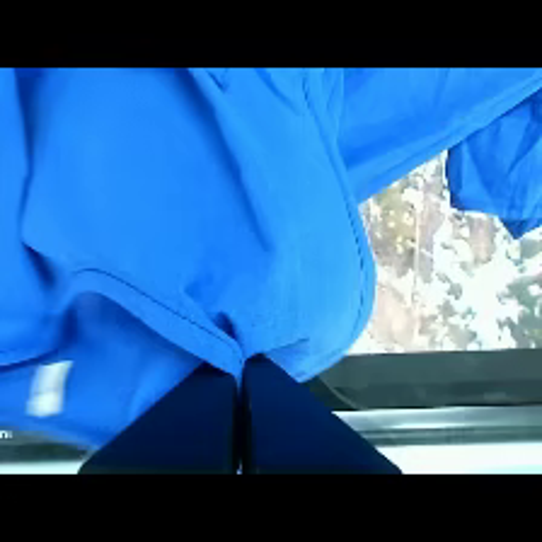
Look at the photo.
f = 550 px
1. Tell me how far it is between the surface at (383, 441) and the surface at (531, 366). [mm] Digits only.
96
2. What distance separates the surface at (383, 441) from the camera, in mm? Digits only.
333
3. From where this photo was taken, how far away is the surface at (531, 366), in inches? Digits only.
12.8
